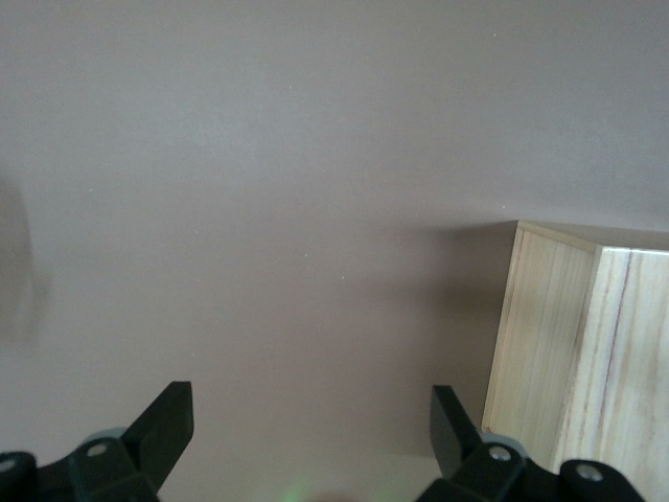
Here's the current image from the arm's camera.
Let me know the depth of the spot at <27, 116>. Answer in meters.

Approximately 0.608 m

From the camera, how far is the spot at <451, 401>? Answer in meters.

Approximately 0.135 m

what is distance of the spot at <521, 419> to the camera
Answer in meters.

Approximately 0.539 m

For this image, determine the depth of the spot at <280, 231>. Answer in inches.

Approximately 24.5 in

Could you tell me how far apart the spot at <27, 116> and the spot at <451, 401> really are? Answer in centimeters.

Approximately 74.0 cm

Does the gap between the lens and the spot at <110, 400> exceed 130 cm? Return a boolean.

False

